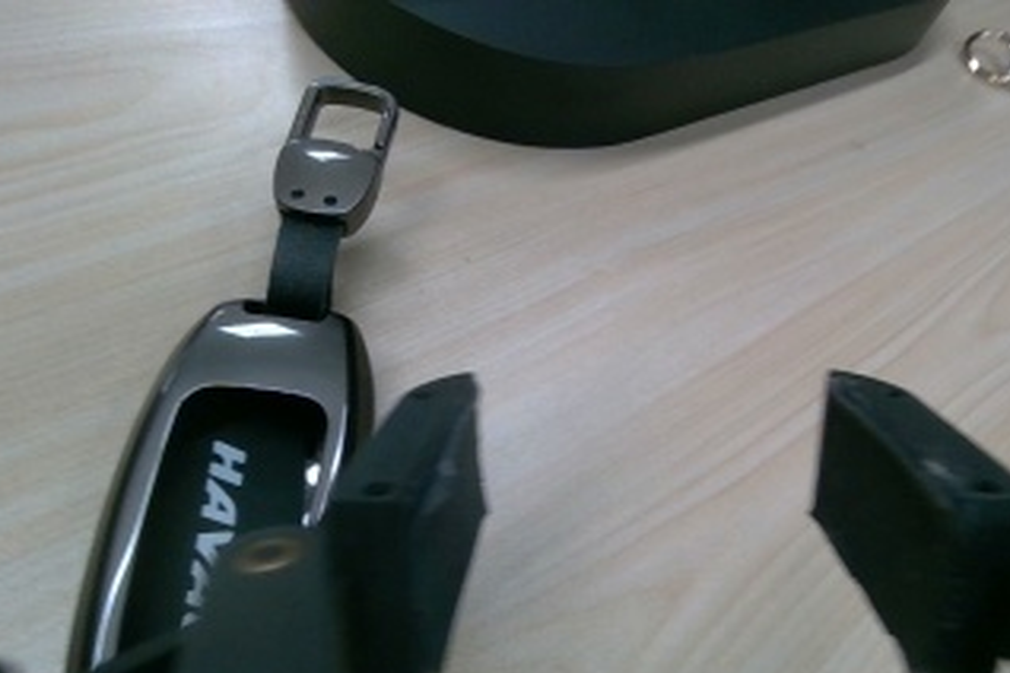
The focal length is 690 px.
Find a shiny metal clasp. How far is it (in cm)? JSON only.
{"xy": [328, 173], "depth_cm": 14.3}
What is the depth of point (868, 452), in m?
0.09
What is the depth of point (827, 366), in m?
0.19
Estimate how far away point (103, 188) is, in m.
0.16
